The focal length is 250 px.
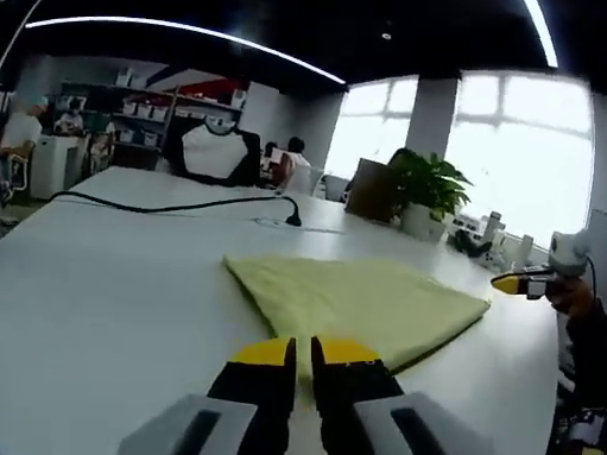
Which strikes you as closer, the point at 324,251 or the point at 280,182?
the point at 324,251

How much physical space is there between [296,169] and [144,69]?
13.865ft

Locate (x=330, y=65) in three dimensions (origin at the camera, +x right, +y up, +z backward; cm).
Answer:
(46.3, 278.6, -364.6)

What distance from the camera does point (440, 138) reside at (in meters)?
2.514

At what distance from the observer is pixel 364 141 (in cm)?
376.9

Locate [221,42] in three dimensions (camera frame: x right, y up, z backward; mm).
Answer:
(-1515, 3376, -3456)

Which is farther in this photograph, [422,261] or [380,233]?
[380,233]

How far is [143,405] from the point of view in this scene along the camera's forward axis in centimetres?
8.7

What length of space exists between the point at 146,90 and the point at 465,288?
5558 mm

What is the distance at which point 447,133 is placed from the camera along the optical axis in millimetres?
2434

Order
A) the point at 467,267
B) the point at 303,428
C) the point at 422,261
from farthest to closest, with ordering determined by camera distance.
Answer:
the point at 467,267
the point at 422,261
the point at 303,428

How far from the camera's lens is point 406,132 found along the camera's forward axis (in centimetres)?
305.3

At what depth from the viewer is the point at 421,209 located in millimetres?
959

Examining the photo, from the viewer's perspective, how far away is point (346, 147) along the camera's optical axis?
13.475 feet

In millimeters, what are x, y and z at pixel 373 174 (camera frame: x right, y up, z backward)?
(312, 238, -1064)

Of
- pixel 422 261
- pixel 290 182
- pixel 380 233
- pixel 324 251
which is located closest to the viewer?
pixel 324 251

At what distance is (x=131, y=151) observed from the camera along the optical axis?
12.538 ft

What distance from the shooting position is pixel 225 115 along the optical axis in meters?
4.627

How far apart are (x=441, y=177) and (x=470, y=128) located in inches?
80.24

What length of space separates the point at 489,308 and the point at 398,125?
3449 mm

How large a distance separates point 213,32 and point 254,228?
371.6 centimetres

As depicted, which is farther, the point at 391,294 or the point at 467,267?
the point at 467,267

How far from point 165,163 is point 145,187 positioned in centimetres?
40.7
